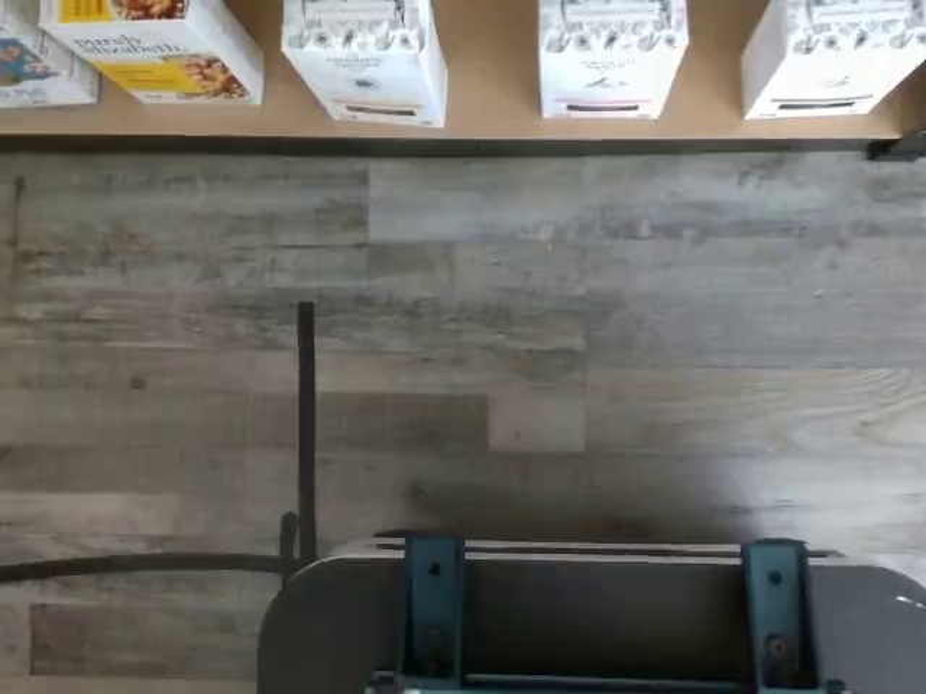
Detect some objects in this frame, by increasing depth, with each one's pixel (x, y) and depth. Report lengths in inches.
white product box: [803, 58], 28.7 in
white product box: [599, 58], 29.1 in
white product box: [379, 61], 29.9 in
white and yellow box: [159, 51], 31.3 in
white product box: [35, 70], 34.0 in

